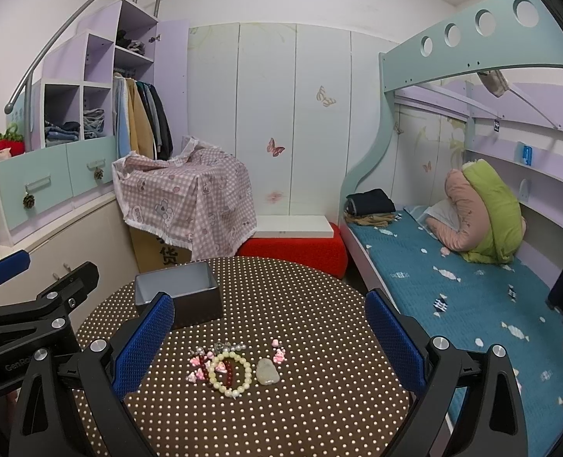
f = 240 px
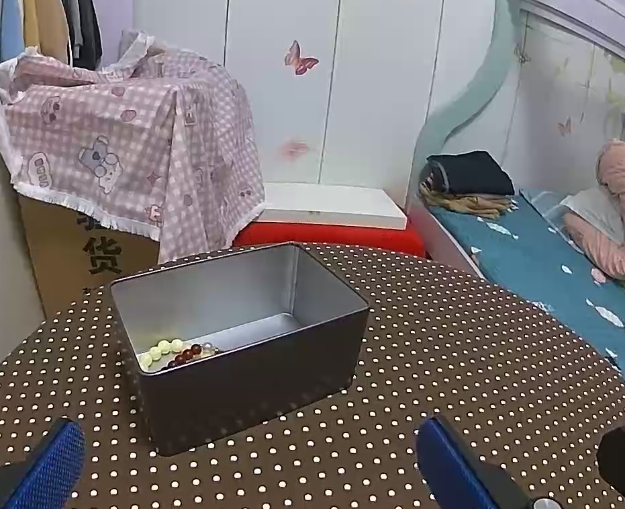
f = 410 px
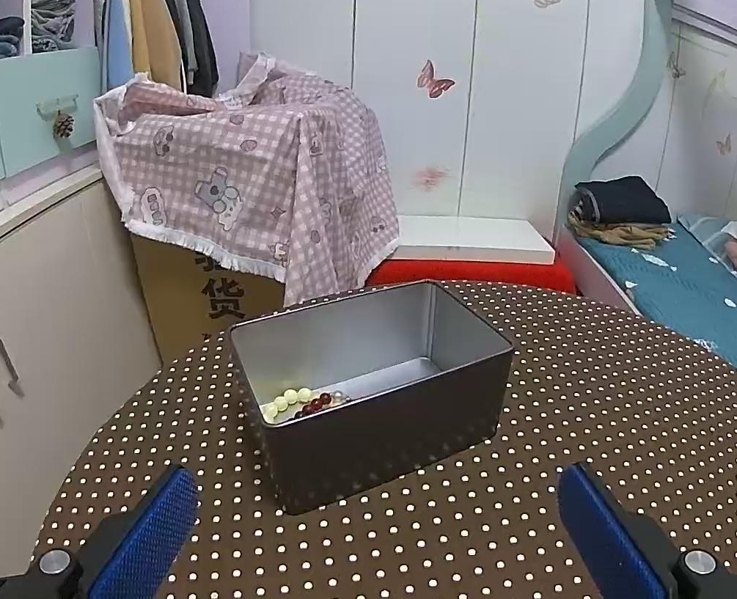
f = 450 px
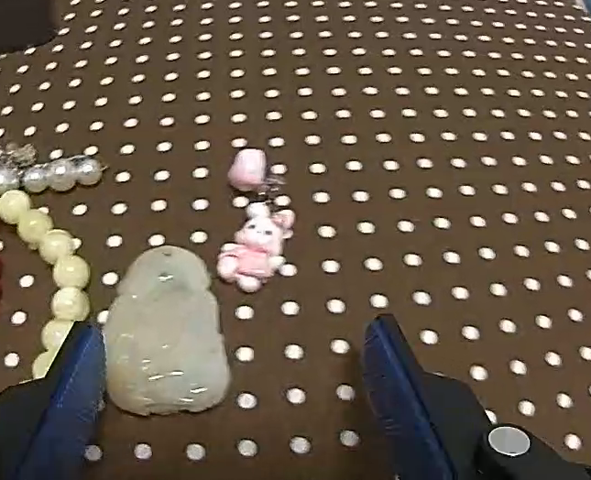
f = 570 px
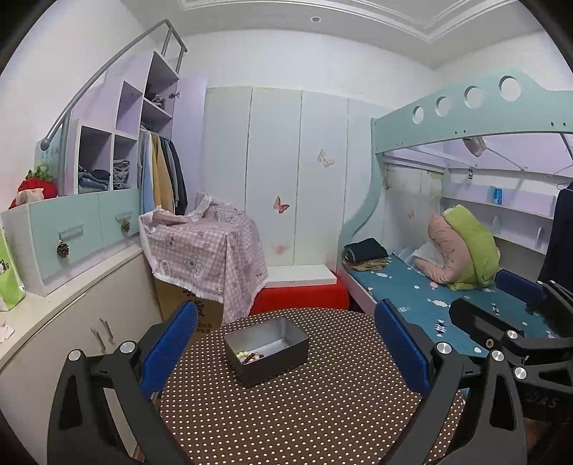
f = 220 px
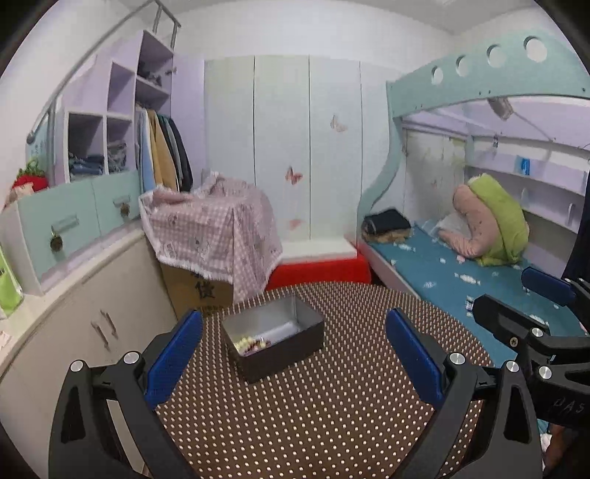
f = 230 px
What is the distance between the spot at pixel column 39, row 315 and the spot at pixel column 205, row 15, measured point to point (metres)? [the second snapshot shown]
1.16 metres
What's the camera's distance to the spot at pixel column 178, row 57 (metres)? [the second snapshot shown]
1.22 metres
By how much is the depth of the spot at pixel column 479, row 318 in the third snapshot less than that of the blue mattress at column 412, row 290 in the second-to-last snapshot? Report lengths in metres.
1.00 metres
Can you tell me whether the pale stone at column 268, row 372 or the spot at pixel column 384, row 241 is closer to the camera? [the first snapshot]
the pale stone at column 268, row 372
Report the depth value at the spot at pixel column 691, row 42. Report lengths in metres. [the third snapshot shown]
1.20 metres
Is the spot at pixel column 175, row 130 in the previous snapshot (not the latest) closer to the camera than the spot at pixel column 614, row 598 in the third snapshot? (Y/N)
N
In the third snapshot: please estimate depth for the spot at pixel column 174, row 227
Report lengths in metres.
0.87 metres
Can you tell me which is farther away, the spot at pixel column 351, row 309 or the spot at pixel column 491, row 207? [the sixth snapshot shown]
the spot at pixel column 491, row 207
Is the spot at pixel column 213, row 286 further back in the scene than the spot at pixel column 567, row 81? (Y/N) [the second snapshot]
N
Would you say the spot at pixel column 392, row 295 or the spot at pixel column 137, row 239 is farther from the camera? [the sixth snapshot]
the spot at pixel column 137, row 239
